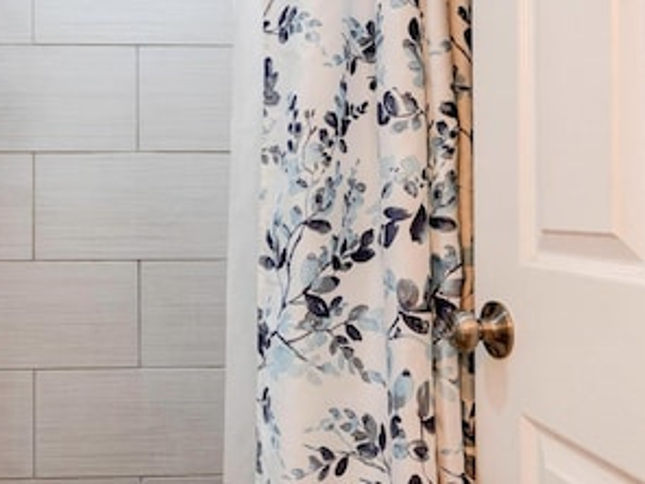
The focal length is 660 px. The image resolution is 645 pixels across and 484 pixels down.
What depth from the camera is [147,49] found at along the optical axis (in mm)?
1621

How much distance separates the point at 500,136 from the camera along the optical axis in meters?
0.84

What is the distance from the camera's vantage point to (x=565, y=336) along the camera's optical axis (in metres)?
0.75

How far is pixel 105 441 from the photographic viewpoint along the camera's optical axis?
1650 mm

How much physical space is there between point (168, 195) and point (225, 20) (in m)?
0.48

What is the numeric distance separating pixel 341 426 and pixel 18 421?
1.04 metres

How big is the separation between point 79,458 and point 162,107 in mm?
924

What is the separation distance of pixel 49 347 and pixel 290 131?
1.03 m

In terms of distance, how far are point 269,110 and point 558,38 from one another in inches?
15.0

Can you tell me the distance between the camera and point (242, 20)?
3.45 feet

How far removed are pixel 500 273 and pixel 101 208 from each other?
109 centimetres

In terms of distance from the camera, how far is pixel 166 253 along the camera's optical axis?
166cm

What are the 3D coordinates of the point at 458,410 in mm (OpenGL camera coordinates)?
(163, -212, -913)

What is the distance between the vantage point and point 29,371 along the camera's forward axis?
1594mm

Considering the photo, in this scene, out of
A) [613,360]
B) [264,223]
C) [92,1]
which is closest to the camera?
[613,360]

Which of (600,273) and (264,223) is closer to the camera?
(600,273)

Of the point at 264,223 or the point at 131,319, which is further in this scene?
the point at 131,319

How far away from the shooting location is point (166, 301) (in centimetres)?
167

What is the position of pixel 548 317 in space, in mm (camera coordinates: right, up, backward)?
(228, -77, -772)

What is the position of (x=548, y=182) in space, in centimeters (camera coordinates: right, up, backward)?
(23, 7, -77)

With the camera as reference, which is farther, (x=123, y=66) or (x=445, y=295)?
(x=123, y=66)

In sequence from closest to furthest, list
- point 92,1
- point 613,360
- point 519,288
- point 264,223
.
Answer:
point 613,360 < point 519,288 < point 264,223 < point 92,1

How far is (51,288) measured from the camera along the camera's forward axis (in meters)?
1.60
